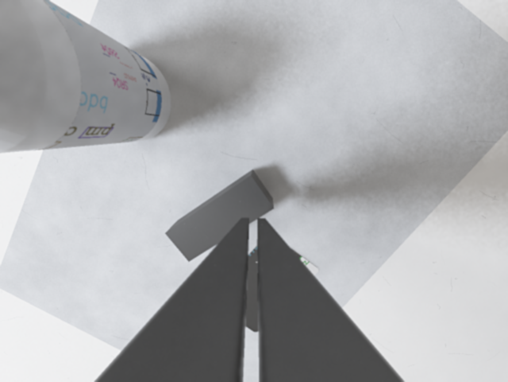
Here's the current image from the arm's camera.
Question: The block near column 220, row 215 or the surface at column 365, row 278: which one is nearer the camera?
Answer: It looks like the block near column 220, row 215 is nearer.

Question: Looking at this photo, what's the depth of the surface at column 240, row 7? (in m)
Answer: Approximately 0.142 m.

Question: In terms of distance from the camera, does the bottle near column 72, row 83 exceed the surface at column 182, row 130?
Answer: No.

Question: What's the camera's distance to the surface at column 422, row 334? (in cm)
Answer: 19.9 cm, roughly.

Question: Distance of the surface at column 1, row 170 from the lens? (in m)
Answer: Roughly 0.178 m.

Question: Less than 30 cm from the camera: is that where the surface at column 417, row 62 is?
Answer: Yes.

